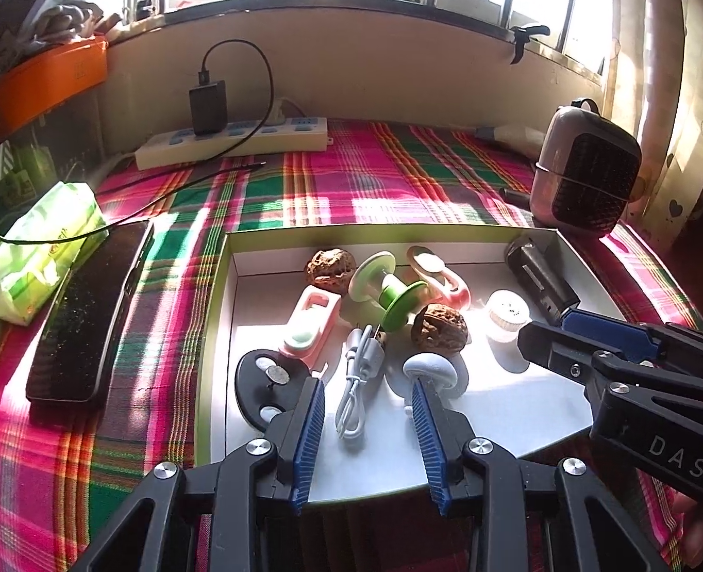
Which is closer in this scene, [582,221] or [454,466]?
[454,466]

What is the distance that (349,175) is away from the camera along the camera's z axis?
0.32 meters

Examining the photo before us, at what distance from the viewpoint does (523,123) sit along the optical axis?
0.49m

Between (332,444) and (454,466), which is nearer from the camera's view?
(454,466)

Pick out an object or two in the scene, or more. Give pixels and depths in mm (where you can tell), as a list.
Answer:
- white power strip [286,141]: 349 mm
- long black slab [90,315]
- tissue pack [41,254]
- shallow white tray [368,230]: 192 mm
- white knob [430,367]
- white cable [355,403]

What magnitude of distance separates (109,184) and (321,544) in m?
0.45

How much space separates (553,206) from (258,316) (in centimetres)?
28.6

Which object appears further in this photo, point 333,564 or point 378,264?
point 378,264

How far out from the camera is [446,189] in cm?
31.3

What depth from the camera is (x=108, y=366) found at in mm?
142

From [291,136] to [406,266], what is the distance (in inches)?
9.46

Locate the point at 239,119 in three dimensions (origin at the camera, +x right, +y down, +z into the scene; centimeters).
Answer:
(-18.0, -26.6, 43.4)

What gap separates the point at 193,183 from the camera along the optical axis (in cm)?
27.9

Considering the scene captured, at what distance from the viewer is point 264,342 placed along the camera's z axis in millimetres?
167

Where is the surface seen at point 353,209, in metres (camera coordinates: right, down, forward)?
(0.002, -0.065, 0.266)

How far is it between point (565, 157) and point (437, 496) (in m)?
0.30

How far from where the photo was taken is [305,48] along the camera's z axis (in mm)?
381

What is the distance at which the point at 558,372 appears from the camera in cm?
10.9
